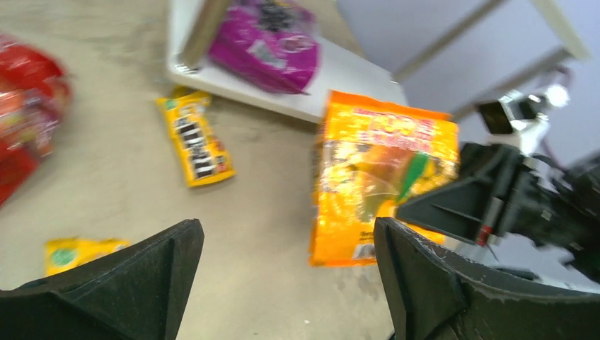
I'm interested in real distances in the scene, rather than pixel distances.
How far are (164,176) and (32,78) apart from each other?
0.14 m

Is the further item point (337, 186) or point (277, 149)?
point (277, 149)

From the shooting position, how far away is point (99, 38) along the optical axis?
0.37 meters

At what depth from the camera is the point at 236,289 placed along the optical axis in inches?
13.43

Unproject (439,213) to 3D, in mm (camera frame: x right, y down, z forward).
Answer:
(130, 39, 292)

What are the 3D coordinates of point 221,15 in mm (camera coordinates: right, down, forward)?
(-81, -153, 294)

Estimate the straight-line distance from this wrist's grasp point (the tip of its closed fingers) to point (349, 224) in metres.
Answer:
0.13

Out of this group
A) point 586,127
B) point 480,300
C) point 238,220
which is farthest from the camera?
point 586,127

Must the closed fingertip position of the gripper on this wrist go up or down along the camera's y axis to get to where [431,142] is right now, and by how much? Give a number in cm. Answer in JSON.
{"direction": "up", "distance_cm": 5.4}

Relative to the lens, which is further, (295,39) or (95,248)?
(295,39)

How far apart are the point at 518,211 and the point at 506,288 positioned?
283mm

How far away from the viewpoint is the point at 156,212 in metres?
0.33

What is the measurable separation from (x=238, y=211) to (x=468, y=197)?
0.26 metres

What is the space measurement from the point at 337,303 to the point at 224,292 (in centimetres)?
16.5

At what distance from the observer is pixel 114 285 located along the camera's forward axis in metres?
0.08

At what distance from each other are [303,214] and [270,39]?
241mm

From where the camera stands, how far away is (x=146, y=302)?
9.3 cm

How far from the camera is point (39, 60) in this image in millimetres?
244

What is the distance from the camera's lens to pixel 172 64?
1.115 ft

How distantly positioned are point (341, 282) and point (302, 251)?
77 mm

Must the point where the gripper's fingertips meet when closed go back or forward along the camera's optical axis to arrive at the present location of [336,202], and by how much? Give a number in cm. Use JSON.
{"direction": "forward", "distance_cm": 12.1}

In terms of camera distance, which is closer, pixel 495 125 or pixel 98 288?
pixel 98 288

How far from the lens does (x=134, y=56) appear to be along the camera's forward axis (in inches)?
15.33

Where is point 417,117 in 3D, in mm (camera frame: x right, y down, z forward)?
(109, -53, 293)

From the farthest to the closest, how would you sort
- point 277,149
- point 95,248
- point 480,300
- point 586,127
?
1. point 586,127
2. point 277,149
3. point 95,248
4. point 480,300

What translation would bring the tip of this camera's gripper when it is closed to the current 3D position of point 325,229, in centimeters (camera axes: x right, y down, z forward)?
(2.6, 2.4, 11.8)

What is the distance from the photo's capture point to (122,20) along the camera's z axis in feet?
1.32
